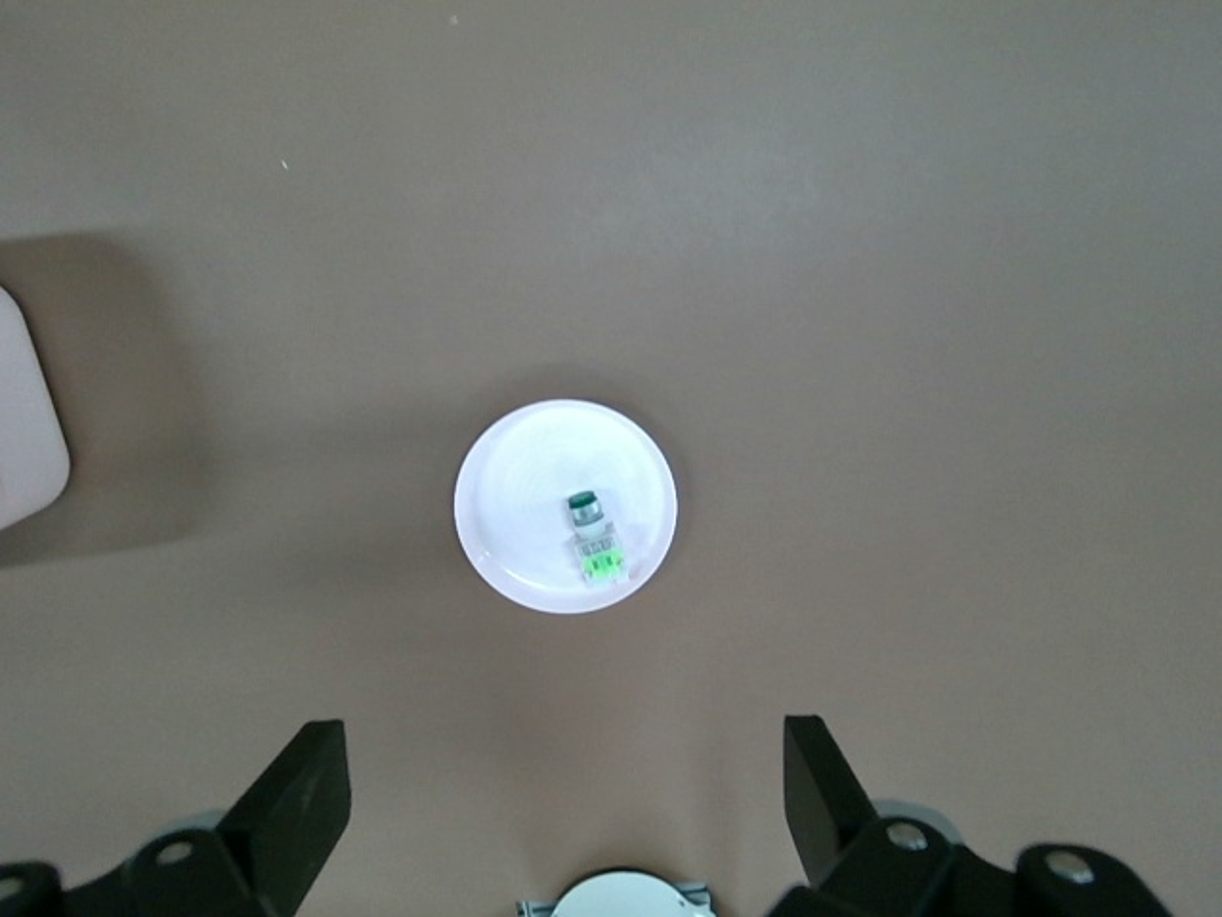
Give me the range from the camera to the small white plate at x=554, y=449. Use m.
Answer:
0.614m
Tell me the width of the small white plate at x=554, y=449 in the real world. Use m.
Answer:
0.185m
